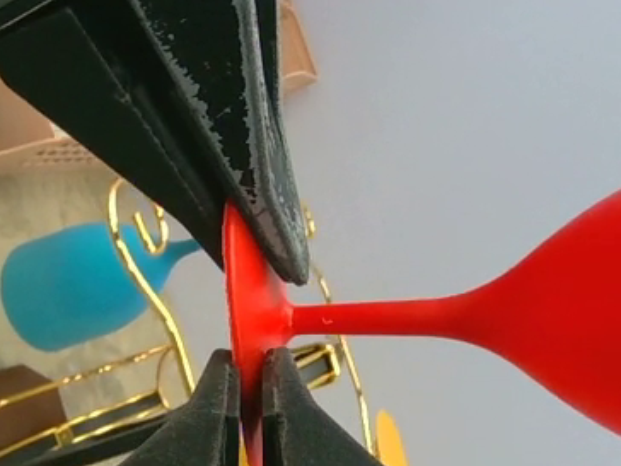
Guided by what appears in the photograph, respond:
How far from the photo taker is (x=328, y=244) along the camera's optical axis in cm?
80.4

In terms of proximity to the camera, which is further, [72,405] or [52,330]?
[72,405]

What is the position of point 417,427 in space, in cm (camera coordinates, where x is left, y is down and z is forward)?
(-12.9, 23.6, 80.9)

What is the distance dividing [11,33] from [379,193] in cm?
67.3

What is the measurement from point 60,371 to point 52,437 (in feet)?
0.308

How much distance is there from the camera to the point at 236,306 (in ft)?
0.454

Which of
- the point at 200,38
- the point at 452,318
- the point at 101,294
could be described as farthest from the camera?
the point at 101,294

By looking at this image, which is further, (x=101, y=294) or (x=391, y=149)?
(x=391, y=149)

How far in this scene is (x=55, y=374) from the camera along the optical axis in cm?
59.5

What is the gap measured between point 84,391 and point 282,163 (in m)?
0.542

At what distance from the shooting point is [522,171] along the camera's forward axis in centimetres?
74.6

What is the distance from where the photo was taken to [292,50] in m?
0.773

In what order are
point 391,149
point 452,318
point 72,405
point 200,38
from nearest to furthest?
point 200,38 < point 452,318 < point 72,405 < point 391,149

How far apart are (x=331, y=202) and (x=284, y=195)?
642 millimetres

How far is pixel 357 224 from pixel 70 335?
42.6 centimetres

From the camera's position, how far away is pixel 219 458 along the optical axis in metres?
0.084

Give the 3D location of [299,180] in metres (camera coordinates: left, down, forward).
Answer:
(0.015, -0.061, 0.803)

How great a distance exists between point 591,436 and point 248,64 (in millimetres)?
762

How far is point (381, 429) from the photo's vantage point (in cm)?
53.5

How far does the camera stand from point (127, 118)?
0.135 metres

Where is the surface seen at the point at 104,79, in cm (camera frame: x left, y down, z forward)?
(4.0, -3.0, 13.0)

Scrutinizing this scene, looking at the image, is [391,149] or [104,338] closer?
[104,338]

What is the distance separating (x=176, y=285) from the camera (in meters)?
0.856
